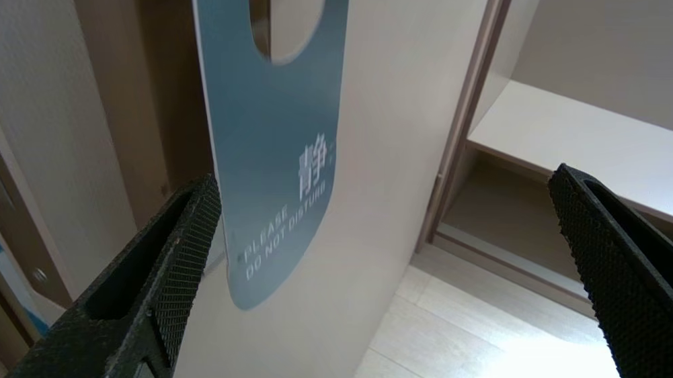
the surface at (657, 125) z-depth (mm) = 1156
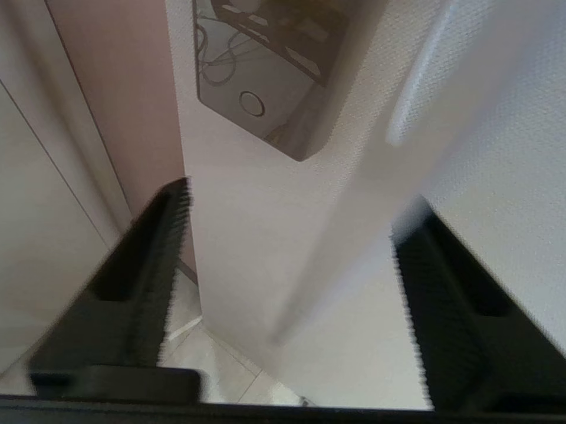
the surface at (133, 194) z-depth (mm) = 826
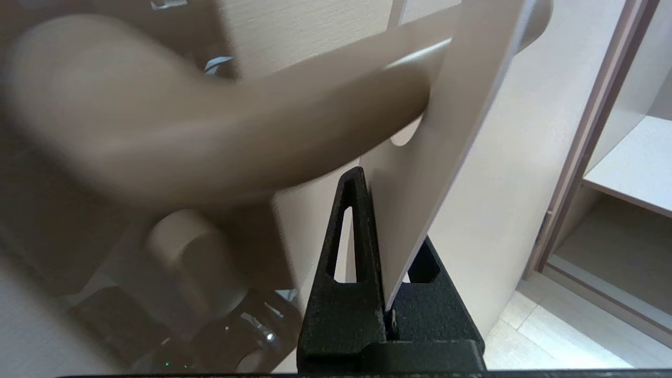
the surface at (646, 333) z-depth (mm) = 900
